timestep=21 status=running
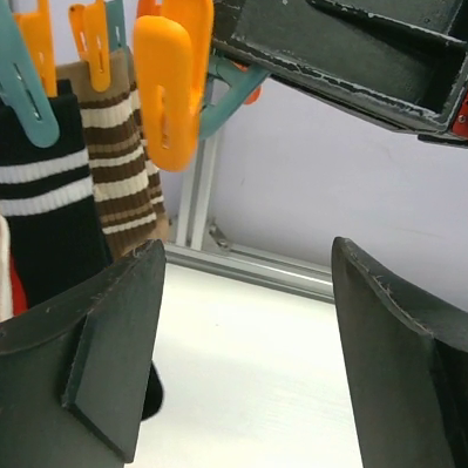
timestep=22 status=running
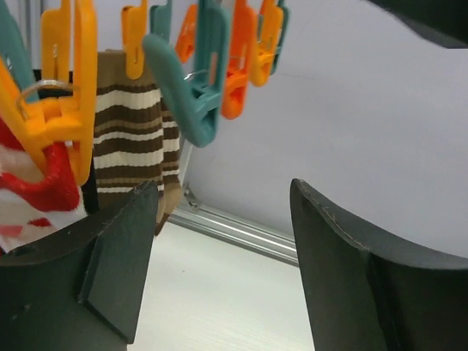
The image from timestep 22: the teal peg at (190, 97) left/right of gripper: Left.
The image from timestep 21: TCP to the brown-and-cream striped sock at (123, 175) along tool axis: 16cm.
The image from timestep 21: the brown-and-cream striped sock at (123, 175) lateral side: Left.
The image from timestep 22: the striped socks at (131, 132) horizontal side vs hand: Left.
